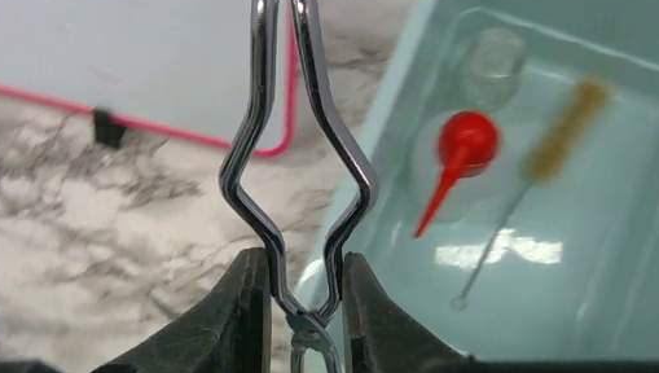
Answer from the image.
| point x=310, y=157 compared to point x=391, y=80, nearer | Point x=391, y=80 |
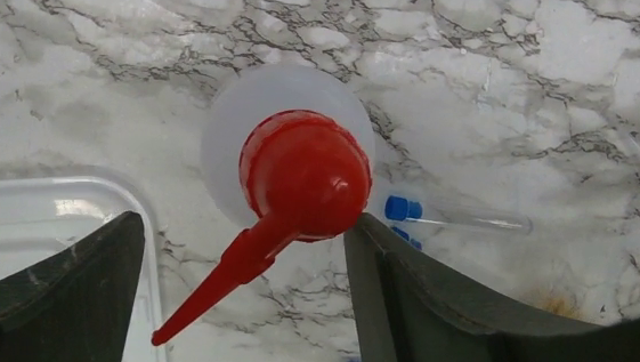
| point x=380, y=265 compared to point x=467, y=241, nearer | Point x=380, y=265 |
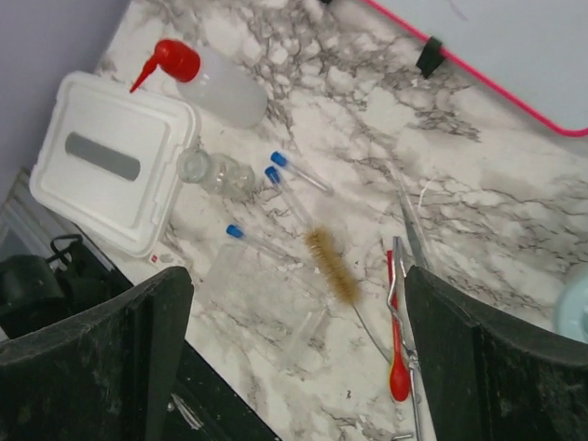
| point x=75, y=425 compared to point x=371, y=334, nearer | Point x=75, y=425 |
